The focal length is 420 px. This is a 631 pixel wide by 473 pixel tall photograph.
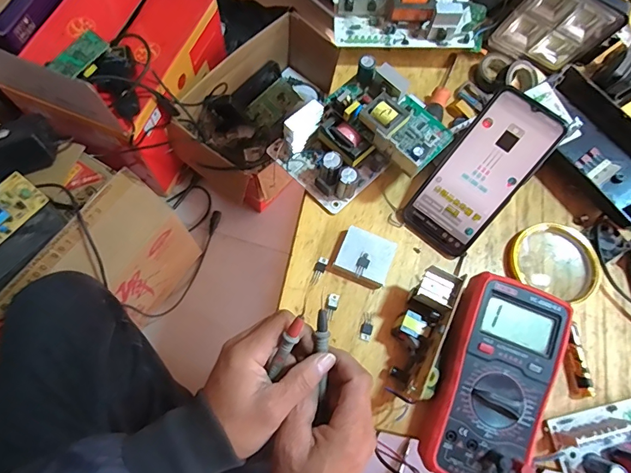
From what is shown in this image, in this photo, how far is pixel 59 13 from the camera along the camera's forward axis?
0.86m

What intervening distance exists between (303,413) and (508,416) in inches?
6.96

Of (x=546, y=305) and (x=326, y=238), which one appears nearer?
(x=546, y=305)

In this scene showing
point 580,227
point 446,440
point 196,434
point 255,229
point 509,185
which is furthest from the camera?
point 255,229

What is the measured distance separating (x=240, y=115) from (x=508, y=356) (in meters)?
0.88

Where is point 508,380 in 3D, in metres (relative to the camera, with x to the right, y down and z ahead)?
(0.168, 0.126, 0.374)

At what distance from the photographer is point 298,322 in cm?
34.2

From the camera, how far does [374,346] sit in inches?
16.54

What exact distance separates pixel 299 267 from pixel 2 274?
0.45 meters

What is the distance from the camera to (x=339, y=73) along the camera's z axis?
0.53 meters

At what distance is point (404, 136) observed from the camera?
0.44m

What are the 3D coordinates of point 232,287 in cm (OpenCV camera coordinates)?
(-19.2, 11.7, 97.6)

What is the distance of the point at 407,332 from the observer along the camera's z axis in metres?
0.39

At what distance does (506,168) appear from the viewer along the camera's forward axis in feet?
1.39

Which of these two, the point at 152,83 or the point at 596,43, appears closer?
the point at 596,43

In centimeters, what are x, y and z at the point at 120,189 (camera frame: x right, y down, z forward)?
(-30.3, -7.3, 65.4)

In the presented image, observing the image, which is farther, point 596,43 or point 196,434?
point 596,43

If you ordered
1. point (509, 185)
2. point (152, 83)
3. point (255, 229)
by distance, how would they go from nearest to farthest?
point (509, 185) → point (152, 83) → point (255, 229)

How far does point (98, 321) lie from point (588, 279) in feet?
1.86

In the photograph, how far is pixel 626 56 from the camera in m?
0.47

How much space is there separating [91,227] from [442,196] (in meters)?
0.51

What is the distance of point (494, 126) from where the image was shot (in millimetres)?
424
